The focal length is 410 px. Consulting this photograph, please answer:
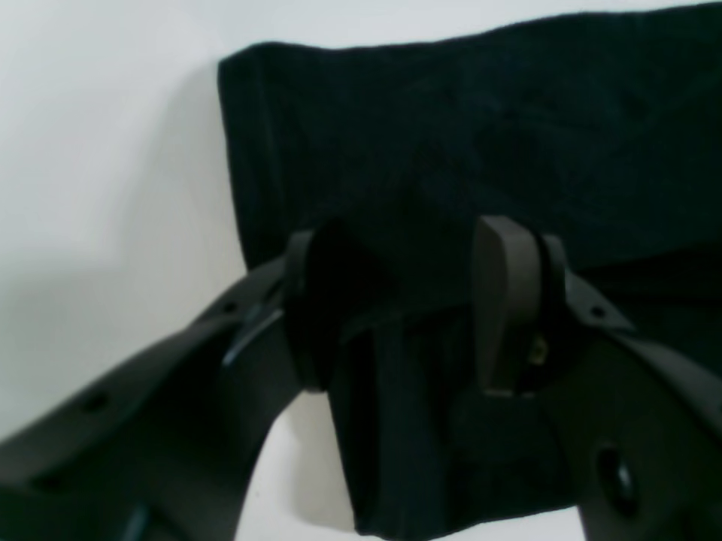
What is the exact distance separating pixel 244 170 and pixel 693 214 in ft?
0.56

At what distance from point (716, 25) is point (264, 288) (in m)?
0.23

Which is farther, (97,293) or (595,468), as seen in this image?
(97,293)

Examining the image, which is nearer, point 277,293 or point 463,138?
point 277,293

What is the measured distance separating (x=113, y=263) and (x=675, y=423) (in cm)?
18.6

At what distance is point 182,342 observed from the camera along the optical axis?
0.07 m

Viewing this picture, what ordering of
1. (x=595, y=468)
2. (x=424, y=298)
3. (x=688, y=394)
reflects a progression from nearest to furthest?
(x=688, y=394)
(x=595, y=468)
(x=424, y=298)

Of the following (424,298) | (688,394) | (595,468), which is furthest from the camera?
(424,298)

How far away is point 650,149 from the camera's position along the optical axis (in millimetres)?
155

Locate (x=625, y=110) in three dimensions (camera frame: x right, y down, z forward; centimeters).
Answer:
(11.0, -6.7, 15.8)

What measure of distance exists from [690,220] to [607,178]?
3.9 cm

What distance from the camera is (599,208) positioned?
0.14 metres

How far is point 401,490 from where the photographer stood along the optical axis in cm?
15.5

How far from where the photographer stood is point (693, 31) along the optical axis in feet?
0.55

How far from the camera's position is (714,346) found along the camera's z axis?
0.537ft

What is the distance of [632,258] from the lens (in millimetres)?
138

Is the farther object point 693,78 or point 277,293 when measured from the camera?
point 693,78

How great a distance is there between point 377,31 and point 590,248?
0.12m

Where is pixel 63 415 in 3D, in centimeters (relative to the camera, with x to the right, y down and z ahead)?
(-4.0, 2.0, 6.1)

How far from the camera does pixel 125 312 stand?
0.17m

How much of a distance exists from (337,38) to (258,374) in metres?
0.15

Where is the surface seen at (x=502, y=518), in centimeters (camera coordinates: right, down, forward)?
(5.8, 10.1, 15.9)

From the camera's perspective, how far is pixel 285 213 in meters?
0.13
